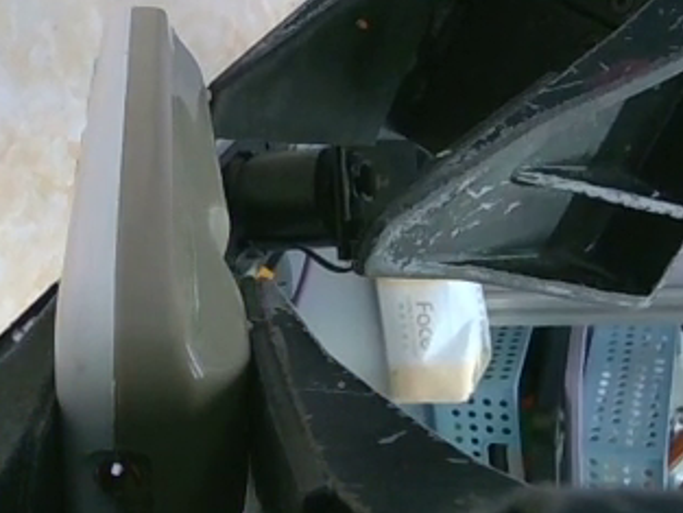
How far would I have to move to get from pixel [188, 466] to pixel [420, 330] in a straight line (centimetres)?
approx 74.8 cm
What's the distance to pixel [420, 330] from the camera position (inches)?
That's 33.2 in.
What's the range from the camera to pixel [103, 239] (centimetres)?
About 10.5 cm.
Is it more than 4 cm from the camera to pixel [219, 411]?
yes
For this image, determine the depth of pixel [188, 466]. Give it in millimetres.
Estimated at 100 mm.
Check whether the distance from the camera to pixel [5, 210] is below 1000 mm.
yes
